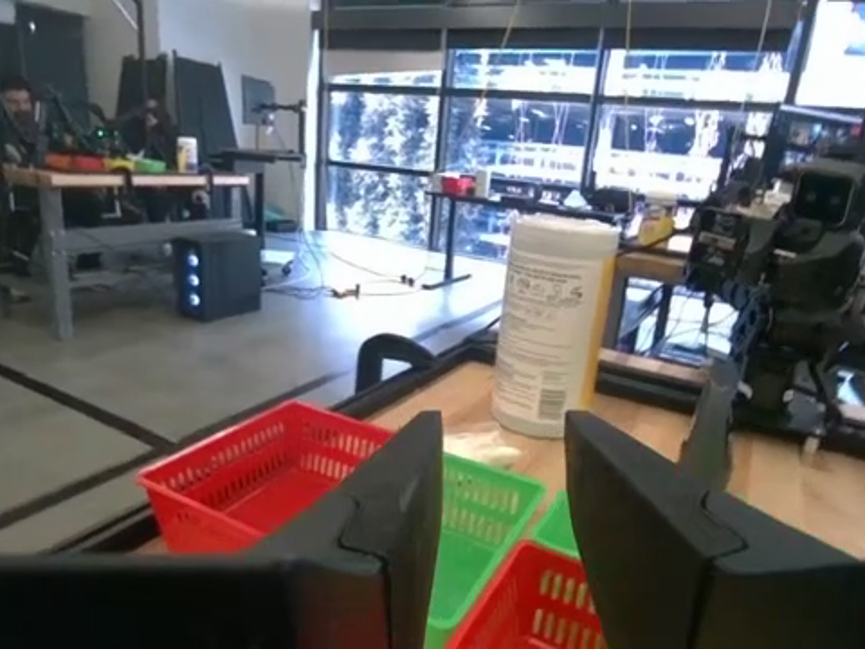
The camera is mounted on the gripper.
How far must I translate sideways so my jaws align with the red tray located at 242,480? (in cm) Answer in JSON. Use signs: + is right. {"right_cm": -17.8}
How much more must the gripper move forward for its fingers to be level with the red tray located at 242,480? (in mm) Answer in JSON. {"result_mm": 283}
